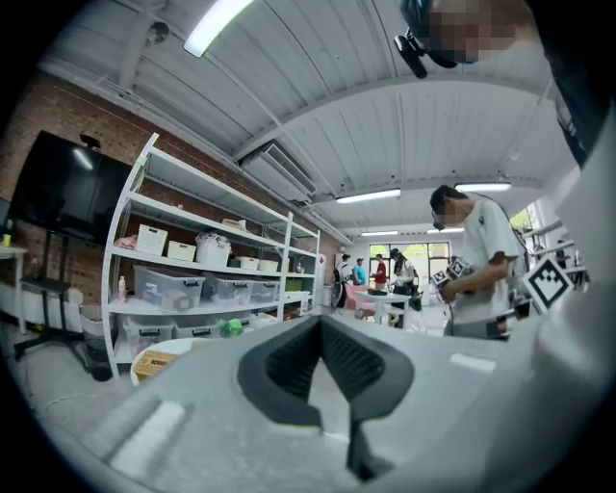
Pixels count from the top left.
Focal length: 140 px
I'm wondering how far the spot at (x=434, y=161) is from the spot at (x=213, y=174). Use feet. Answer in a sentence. My estimate is 11.6 ft.
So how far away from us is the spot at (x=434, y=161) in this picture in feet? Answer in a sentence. The depth is 6.0 ft.
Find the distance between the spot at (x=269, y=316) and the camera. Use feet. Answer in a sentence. It's 6.2 ft away.
